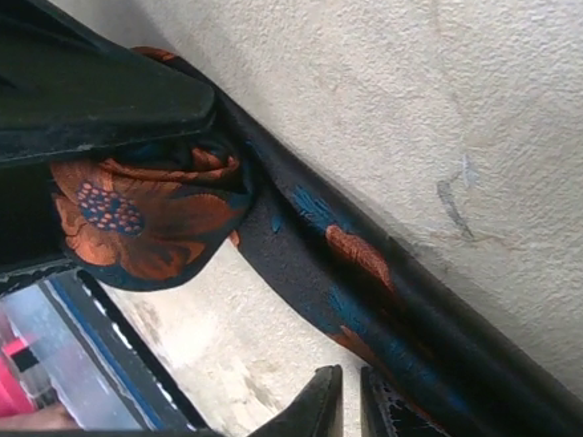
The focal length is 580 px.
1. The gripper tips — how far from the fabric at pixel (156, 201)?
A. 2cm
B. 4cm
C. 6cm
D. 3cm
C
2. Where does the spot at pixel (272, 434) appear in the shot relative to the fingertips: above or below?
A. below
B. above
A
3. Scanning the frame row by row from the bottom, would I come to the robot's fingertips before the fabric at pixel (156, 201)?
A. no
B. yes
B
